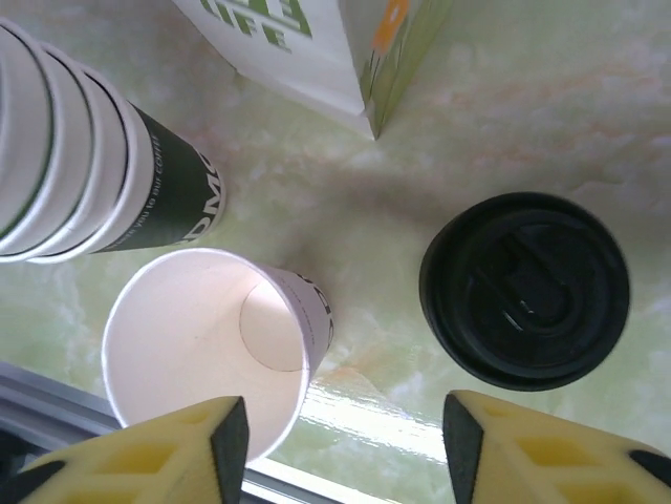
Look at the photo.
**Which has fewer pixel columns between it and the image's left edge: the round black lid or the single pale paper cup?**
The single pale paper cup.

**Turning the photo upside down by spinning it 180 degrees, on which side would the single pale paper cup appear, right or left?**
Right.

**Suppose the gripper grabbed at its current spot and missed the round black lid; from the camera's view, was the miss to the left or right of the round black lid?**
Left.

